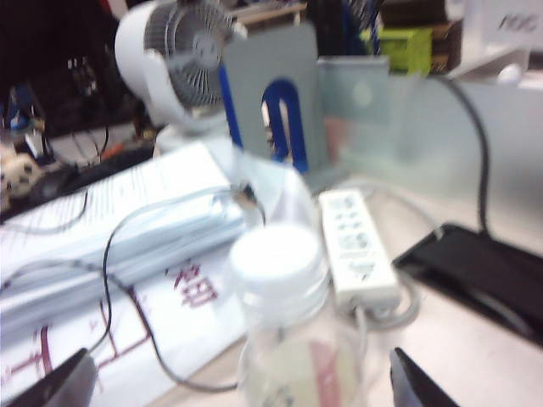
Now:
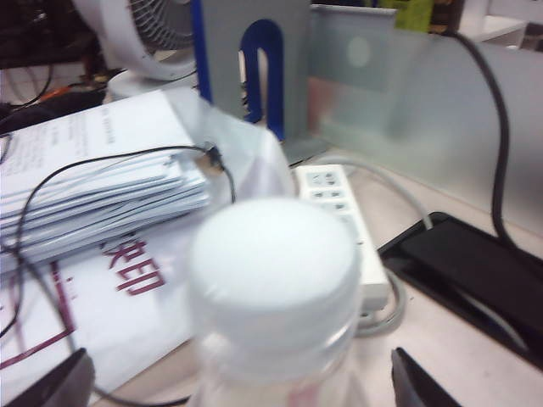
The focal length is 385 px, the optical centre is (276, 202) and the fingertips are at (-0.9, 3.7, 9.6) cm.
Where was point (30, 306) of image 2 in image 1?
[118, 320]
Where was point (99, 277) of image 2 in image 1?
[167, 296]
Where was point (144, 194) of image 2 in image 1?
[196, 229]
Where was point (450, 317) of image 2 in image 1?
[461, 311]
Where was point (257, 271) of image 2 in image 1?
[267, 263]
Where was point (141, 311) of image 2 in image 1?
[201, 318]
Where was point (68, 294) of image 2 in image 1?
[145, 310]
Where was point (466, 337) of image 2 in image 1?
[474, 325]
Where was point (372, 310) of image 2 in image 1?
[389, 307]
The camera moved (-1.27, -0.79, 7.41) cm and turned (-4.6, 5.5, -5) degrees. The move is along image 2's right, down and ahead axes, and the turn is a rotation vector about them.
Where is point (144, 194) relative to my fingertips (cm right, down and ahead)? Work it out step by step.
Match in image 1: (196, 229)
Lens distortion: small
Corrected for the turn = (196, 229) rotated by (4.6, -5.5, 5) degrees = (156, 189)
Disparity in x = 156 - 144 = 12 px
Pixels from centre = 156 - 276 = -120 px
Depth = (focal length * move right - pixels from centre * move ahead) / disparity = (385 * (-1.27) - (-120) * 7.41) / 12 = (-488.95 - (-889.2)) / 12 = 400.25 / 12 = 33.4 cm
Right of the camera = (x - centre x) * depth / focal length = (144 - 276) * 33.4 / 385 = -11.5 cm
Down from the camera = (y - centre y) * depth / focal length = (194 - 202) * 33.4 / 385 = -0.7 cm
From the fingertips = (right, down, depth) - fingertips = (-11.5, -0.7, 33.4) - (-0.9, 3.7, 9.6) = (-10.6, -4.4, 23.8) cm
Is that point where the fingertips would close? no
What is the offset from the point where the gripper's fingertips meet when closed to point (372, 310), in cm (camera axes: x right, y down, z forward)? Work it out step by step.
Match in image 1: (389, 307)
Lens distortion: small
Corrected for the turn = (389, 307) rotated by (4.6, -5.5, 5) degrees = (340, 280)
Disparity in x = 340 - 372 = -32 px
Pixels from centre = 340 - 276 = 64 px
Depth = (focal length * move right - pixels from centre * move ahead) / disparity = (385 * (-1.27) - 64 * 7.41) / (-32) = (-488.95 - 474.24) / (-32) = -963.19 / (-32) = 30.1 cm
Right of the camera = (x - centre x) * depth / focal length = (372 - 276) * 30.1 / 385 = 7.5 cm
Down from the camera = (y - centre y) * depth / focal length = (310 - 202) * 30.1 / 385 = 8.4 cm
From the fingertips = (right, down, depth) - fingertips = (7.5, 8.4, 30.1) - (-0.9, 3.7, 9.6) = (8.4, 4.7, 20.5) cm
Is that point where the fingertips would close? no
